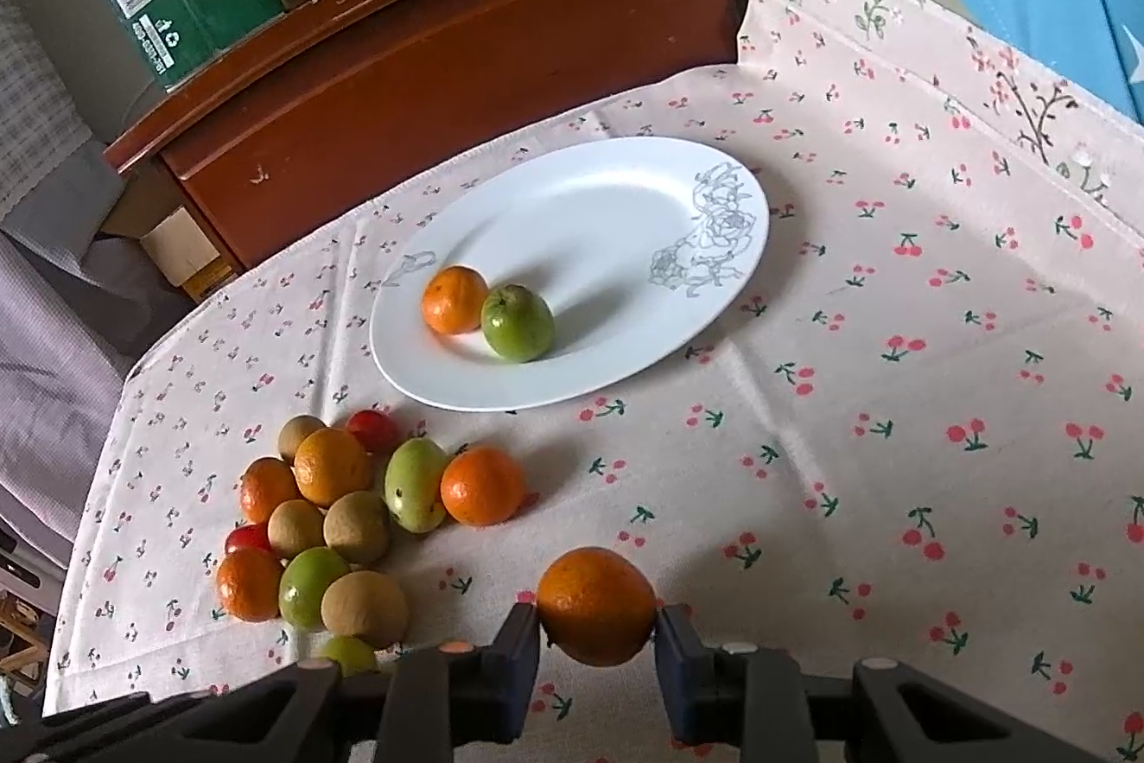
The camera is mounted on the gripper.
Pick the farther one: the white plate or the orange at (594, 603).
Looks like the white plate.
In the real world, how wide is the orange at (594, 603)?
My estimate is 27 millimeters.
